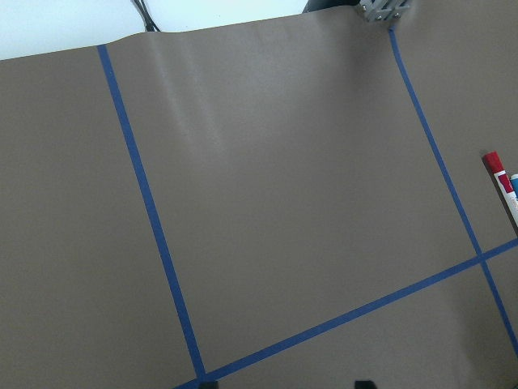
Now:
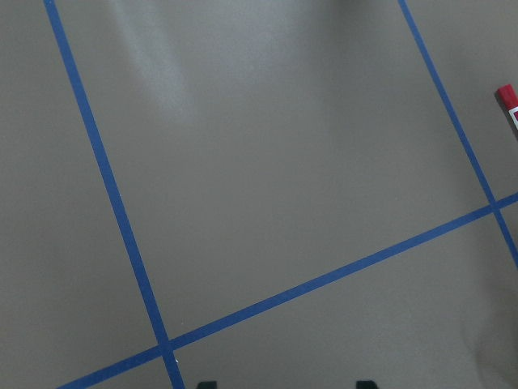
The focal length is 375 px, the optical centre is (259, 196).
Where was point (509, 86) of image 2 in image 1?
[495, 153]
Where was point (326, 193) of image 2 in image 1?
[340, 244]
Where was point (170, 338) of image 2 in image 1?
[207, 371]
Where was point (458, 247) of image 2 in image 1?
[450, 293]
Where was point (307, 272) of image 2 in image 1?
[324, 314]
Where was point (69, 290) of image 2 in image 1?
[122, 328]
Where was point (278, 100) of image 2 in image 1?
[300, 162]
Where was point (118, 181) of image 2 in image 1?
[165, 232]
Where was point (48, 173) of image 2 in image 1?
[106, 224]
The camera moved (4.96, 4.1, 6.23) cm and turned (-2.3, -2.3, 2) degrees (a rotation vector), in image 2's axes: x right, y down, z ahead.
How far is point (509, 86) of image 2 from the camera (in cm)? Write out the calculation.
Match in image 1: (495, 153)
Lens distortion: small
Without the rotation = (495, 153) rotated by (2.3, 2.3, -2) degrees = (516, 128)
Shift in y = 128 - 86 = 42 px
Pixels from centre = 128 - 196 = -68 px
Depth = (focal length * move down - pixels from centre * move ahead) / shift = (375 * 4.1 - (-68) * 6.23) / 42 = (1537.5 - (-423.64)) / 42 = 1961.14 / 42 = 46.7 cm
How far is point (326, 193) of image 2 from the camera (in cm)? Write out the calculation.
Match in image 1: (340, 244)
Lens distortion: small
Without the rotation = (340, 244) rotated by (2.3, 2.3, -2) degrees = (357, 226)
Shift in y = 226 - 193 = 33 px
Pixels from centre = 226 - 196 = 30 px
Depth = (focal length * move down - pixels from centre * move ahead) / shift = (375 * 4.1 - 30 * 6.23) / 33 = (1537.5 - 186.9) / 33 = 1350.6 / 33 = 40.9 cm
